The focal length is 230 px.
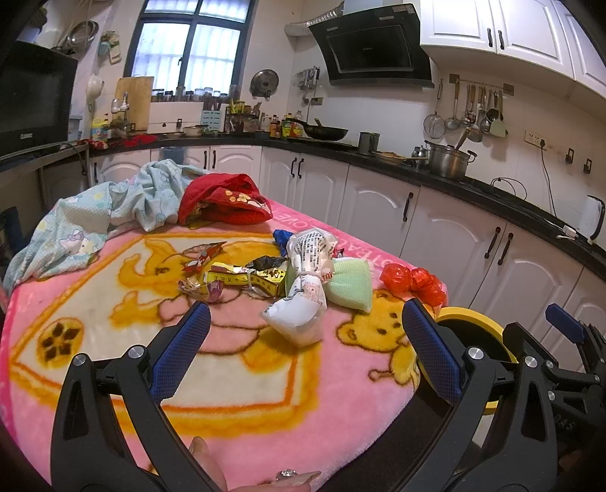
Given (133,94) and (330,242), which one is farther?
(133,94)

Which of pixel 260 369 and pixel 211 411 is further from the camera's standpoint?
pixel 260 369

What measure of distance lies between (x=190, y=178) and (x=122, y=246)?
0.286 metres

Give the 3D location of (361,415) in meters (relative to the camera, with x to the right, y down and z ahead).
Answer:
(0.060, 0.177, 0.182)

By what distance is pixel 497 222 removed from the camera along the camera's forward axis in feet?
2.033

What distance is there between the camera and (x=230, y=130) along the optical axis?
1.842m

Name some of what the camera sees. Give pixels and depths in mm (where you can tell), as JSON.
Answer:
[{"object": "green pouch", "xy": [350, 282], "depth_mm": 338}, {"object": "red cloth", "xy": [224, 203], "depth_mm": 500}, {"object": "pale blue patterned cloth", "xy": [95, 223]}, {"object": "microwave", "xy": [34, 98]}, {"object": "white printed plastic bag", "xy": [303, 288], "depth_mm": 266}, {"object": "crumpled red plastic bag", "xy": [416, 284], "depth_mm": 368}]

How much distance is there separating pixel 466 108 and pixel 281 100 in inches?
69.19

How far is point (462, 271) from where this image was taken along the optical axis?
0.760 meters

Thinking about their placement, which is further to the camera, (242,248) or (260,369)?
(242,248)

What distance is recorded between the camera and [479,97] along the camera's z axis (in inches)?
34.41

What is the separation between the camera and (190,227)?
0.510m

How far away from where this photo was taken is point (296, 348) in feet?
0.853

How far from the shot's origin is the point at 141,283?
0.303 meters

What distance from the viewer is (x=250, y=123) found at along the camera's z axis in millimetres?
1922

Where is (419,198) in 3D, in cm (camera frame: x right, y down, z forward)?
(47.5, -17.4, 86.2)

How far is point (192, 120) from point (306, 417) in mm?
2144

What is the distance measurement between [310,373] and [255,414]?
0.078 m
